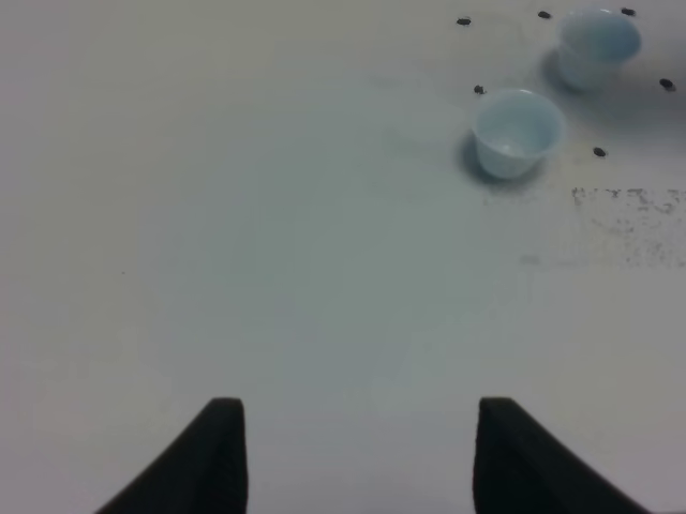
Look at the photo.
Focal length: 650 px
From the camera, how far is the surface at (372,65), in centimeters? 45 cm
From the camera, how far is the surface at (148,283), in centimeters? 35 cm
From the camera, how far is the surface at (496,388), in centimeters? 32 cm
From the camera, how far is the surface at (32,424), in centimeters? 30 cm
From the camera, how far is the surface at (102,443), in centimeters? 30 cm
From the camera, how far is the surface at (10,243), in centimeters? 36 cm
